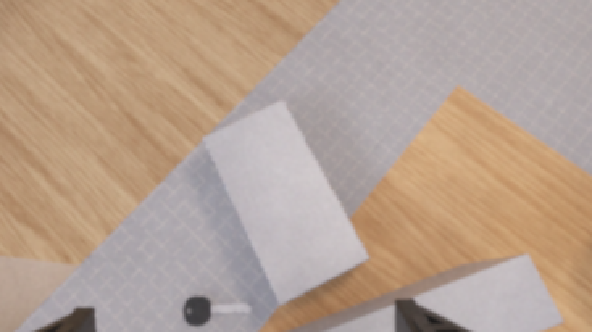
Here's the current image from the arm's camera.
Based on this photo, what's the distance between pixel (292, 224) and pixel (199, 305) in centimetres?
Roughly 10 centimeters.
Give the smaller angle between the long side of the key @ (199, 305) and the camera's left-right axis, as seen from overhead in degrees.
Roughly 4 degrees.
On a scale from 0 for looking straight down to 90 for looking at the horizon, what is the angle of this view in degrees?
Roughly 14 degrees.
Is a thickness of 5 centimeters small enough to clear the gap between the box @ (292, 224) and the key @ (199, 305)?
No.
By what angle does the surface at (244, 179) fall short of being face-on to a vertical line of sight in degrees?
Roughly 0 degrees.
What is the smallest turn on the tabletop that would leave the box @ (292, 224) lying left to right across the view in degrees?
Roughly 63 degrees.
